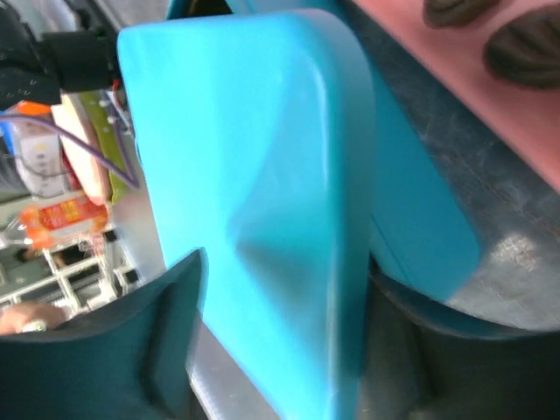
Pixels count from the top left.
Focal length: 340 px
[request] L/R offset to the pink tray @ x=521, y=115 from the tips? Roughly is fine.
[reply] right: 9 cm
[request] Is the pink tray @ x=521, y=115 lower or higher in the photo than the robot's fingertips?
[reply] higher
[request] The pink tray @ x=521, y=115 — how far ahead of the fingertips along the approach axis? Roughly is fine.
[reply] about 2 cm
